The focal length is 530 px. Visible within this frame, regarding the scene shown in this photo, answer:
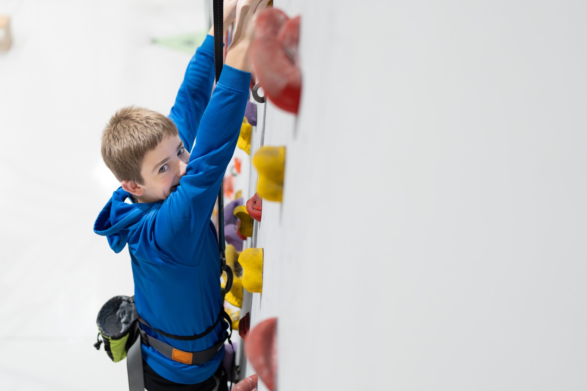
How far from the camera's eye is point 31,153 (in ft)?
8.81

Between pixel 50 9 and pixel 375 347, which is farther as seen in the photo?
pixel 50 9

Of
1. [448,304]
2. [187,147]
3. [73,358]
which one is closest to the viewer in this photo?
[448,304]

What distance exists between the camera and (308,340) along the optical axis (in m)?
0.45

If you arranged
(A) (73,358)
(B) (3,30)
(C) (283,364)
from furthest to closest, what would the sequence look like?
(B) (3,30) > (A) (73,358) > (C) (283,364)

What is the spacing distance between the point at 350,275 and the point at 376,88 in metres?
0.13

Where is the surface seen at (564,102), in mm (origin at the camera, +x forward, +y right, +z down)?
(231, 119, -41)

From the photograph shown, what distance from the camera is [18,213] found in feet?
7.92

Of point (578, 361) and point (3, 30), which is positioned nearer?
point (578, 361)

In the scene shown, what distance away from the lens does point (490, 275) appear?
0.26 m

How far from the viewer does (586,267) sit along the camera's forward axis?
225 mm

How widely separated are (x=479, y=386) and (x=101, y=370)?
6.16 feet

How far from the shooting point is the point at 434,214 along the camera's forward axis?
0.29 metres

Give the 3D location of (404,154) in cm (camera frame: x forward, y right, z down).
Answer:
(30, 6, -2)

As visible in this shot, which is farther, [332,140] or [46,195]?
[46,195]

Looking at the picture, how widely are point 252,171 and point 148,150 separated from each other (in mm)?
337

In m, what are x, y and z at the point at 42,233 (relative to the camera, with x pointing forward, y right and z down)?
(2.33, -1.09, 0.17)

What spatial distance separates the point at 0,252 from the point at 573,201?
2423 millimetres

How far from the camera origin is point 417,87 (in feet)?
0.95

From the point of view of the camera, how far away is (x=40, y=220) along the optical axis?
2.38m

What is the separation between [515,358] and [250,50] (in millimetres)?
318

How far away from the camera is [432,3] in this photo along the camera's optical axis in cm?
27

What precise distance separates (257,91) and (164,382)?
68 cm
